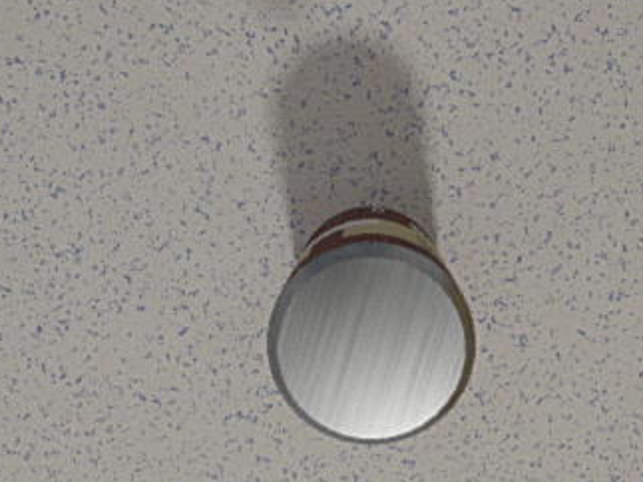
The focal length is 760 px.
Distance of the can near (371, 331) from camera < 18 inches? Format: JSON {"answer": true}
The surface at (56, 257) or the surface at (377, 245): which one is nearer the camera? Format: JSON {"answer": "surface at (377, 245)"}
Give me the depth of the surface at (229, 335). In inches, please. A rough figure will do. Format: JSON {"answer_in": 14}
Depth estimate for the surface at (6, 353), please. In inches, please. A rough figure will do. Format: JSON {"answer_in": 15}
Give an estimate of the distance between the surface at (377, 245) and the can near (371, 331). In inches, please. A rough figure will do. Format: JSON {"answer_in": 1}
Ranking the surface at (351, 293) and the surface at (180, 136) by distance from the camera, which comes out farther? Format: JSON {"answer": "surface at (180, 136)"}
